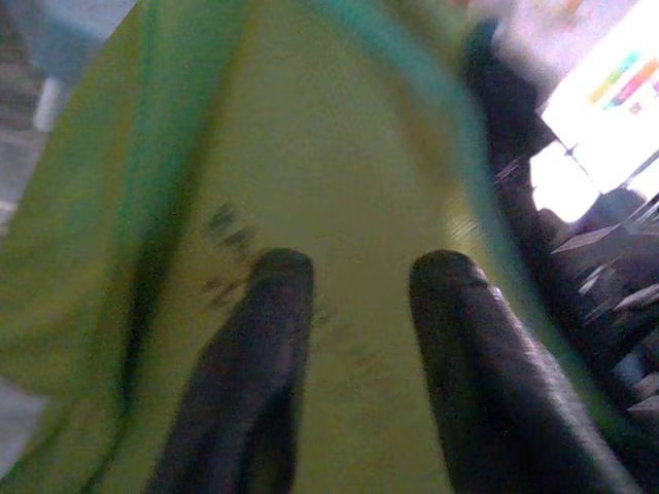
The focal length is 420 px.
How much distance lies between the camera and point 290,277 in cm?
7.2

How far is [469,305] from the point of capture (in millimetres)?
67

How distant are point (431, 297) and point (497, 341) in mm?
13

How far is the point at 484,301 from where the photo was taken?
0.216ft

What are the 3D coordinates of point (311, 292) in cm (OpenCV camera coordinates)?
(-0.4, 0.8, 7.4)

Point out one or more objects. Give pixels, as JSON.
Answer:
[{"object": "green cloth", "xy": [340, 185]}]

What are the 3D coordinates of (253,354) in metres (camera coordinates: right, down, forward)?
(-0.011, 0.016, 0.060)

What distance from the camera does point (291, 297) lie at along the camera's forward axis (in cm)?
6.7

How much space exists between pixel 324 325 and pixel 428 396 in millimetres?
26

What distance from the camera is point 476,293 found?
6.7 centimetres

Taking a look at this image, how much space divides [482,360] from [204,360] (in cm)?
4.3

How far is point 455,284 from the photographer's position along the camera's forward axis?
69mm

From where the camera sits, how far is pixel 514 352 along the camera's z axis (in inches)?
2.54

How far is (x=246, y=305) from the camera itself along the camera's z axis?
2.57 inches

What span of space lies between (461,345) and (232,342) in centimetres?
3.9
